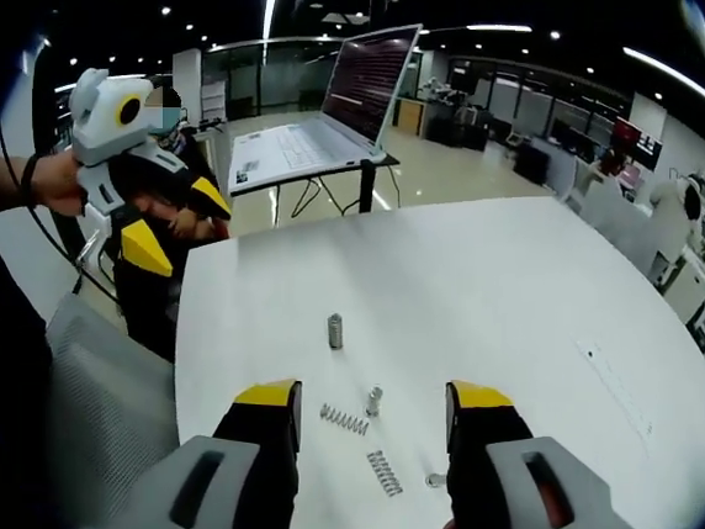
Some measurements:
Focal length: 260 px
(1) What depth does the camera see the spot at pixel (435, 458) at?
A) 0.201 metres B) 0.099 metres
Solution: A)
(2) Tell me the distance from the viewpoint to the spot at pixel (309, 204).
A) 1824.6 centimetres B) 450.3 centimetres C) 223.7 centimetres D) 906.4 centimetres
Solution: C)
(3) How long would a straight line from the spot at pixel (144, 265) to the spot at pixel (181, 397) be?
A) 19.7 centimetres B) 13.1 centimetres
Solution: A)
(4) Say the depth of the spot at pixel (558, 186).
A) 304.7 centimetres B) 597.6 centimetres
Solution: A)
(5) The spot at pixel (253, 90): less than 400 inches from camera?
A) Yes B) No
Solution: A)
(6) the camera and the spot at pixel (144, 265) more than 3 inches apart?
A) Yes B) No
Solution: A)
